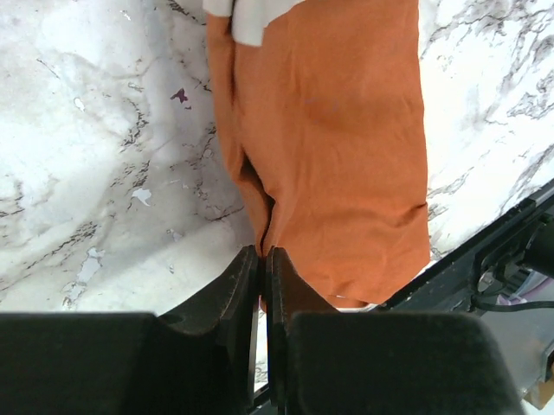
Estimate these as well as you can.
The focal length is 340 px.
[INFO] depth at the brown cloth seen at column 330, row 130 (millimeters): 189
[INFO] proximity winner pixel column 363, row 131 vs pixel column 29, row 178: pixel column 29, row 178
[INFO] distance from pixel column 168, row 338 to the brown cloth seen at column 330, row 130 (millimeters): 169
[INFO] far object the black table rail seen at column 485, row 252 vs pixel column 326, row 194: black table rail seen at column 485, row 252
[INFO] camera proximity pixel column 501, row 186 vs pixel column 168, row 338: pixel column 168, row 338
